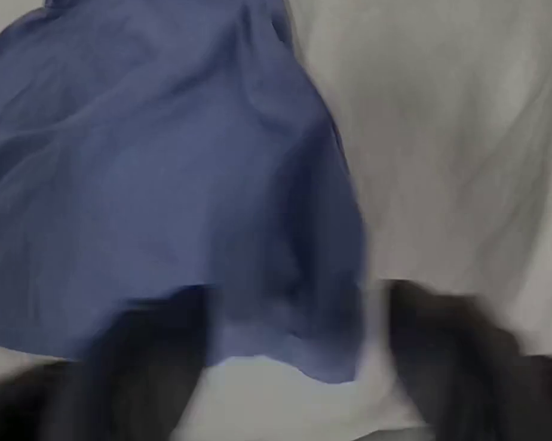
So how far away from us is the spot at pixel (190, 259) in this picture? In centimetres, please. 21.1
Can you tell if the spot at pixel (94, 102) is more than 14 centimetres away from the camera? yes
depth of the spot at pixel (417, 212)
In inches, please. 6.5
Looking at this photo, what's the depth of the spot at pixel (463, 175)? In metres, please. 0.160
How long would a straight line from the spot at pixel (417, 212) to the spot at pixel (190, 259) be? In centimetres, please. 13.6
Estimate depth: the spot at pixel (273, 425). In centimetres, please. 17.9
